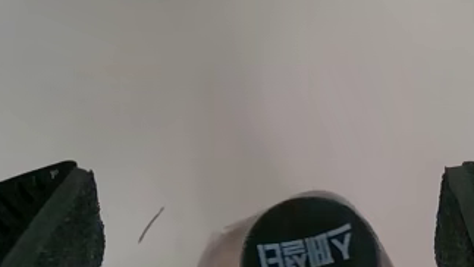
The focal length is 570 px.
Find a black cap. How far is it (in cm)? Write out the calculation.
Position in the image: (310, 266)
Edges: (241, 265), (379, 265)
Size in pixels = 379 - 241 = 138 px
Actual size: about 3.8 cm
Depth = focal length * actual size / size in pixels = 570 * 3.8 / 138 = 15.7 cm
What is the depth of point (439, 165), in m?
0.351
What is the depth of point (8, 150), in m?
0.335
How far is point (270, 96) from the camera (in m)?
0.362
